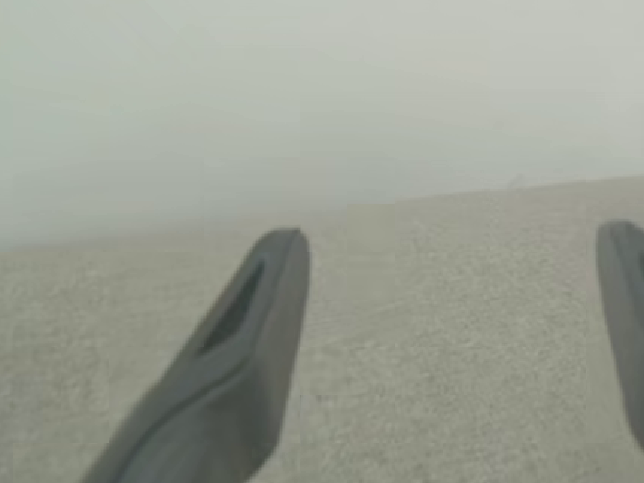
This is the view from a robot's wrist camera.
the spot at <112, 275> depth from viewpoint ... 353 mm
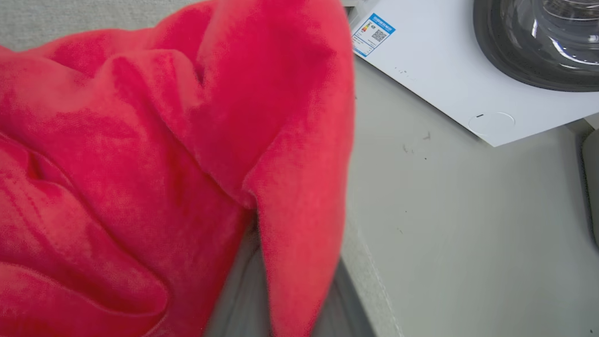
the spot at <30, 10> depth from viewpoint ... 127 mm
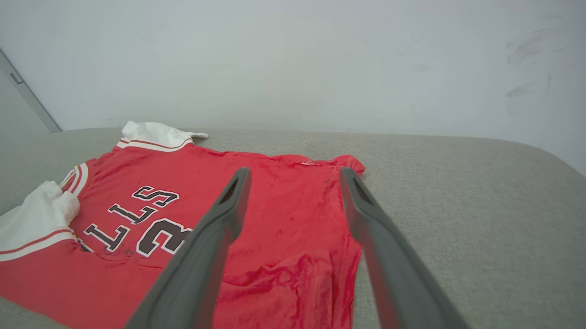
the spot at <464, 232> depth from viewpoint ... 220 mm
